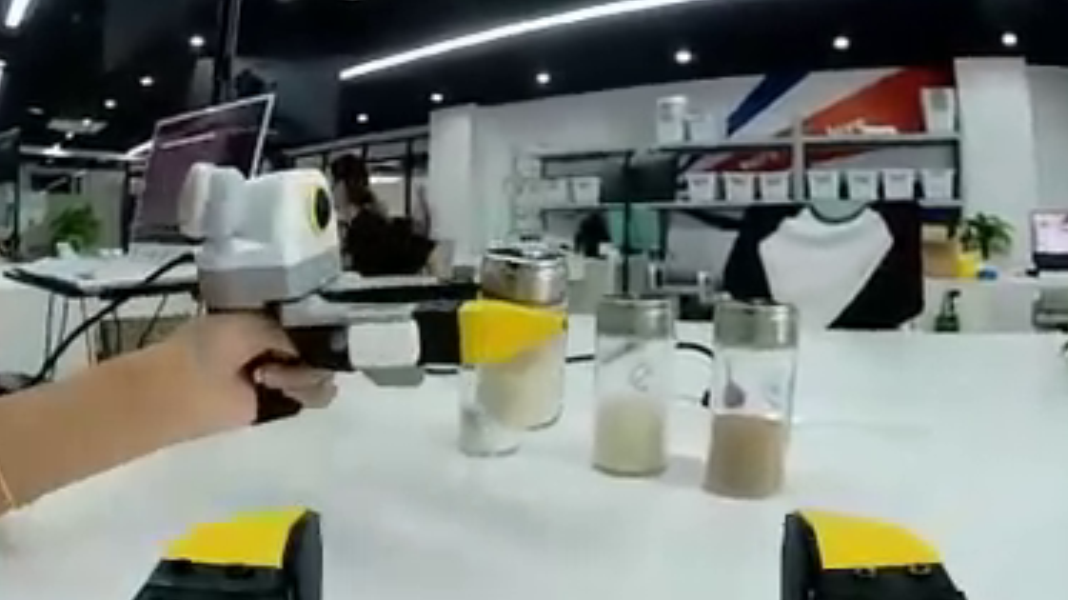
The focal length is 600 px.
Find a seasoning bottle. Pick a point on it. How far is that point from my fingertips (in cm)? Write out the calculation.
Where the fingertips would meet: at (602, 494), depth ≈ 12.8 cm
Seasoning bottle: at (635, 327), depth ≈ 38.9 cm
Ahead = object depth - fingertip depth = 38.9 - 12.8 = 26.1 cm
Right of the fingertips ≈ 4.3 cm
Down from the fingertips ≈ -0.4 cm
Straight-line distance = √(ahead² + right² + down²) = √(26.1² + 4.3² + (-0.4)²) = 26.5 cm
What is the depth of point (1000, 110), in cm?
388.0
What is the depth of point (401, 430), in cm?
49.1
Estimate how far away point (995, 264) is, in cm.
247.6
